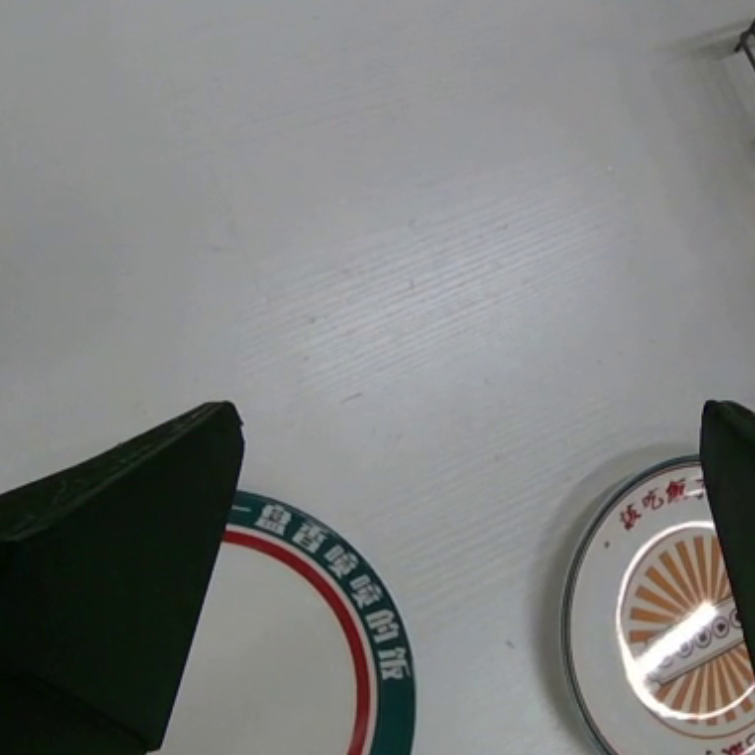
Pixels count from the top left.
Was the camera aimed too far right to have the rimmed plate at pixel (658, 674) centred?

no

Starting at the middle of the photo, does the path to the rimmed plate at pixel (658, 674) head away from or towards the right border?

towards

